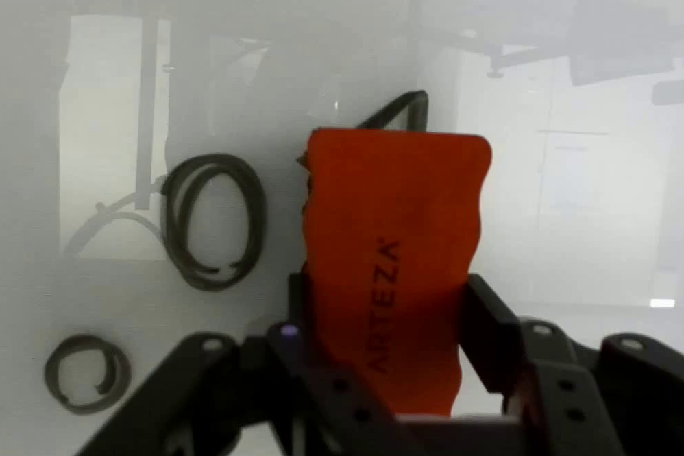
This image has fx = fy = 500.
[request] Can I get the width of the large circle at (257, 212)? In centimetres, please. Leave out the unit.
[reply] 4
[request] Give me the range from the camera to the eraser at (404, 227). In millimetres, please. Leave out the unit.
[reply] 152
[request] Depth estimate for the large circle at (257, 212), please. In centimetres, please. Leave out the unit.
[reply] 19
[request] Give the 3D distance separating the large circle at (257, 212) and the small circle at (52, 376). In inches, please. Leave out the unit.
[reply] 4
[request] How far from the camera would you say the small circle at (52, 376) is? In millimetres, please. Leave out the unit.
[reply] 200
